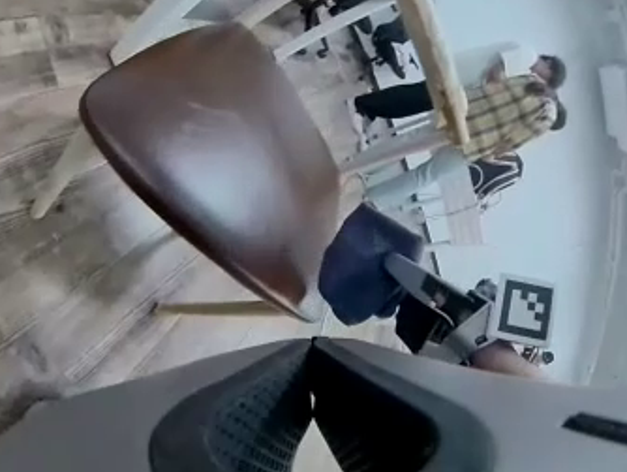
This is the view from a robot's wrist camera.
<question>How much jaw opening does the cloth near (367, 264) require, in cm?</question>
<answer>Maybe 11.3 cm.</answer>
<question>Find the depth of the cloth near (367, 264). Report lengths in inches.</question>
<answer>The cloth near (367, 264) sits about 13.2 in away.</answer>
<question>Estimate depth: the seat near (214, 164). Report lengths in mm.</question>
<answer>About 286 mm.</answer>
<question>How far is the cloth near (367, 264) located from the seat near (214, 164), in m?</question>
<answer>About 0.208 m apart.</answer>
